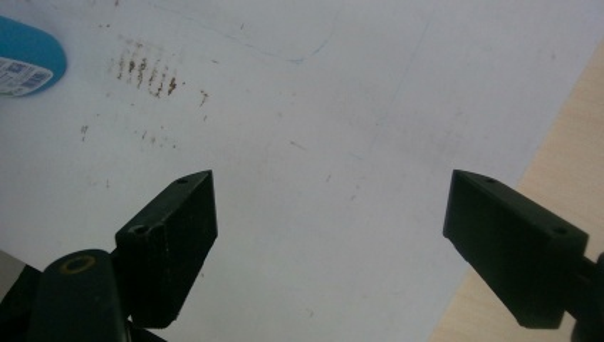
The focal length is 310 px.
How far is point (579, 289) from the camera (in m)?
0.063
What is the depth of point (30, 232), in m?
0.326
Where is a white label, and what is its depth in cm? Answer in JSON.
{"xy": [23, 76], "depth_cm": 27.3}
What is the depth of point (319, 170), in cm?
27.6
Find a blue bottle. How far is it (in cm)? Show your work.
Pixel: (32, 54)
Endpoints: (33, 27), (33, 93)
Span in pixels = 93 - 27 = 66 px
Actual span ≈ 6.1 cm
Depth = focal length × actual span / span in pixels = 310 × 6.1 / 66 = 28.7 cm
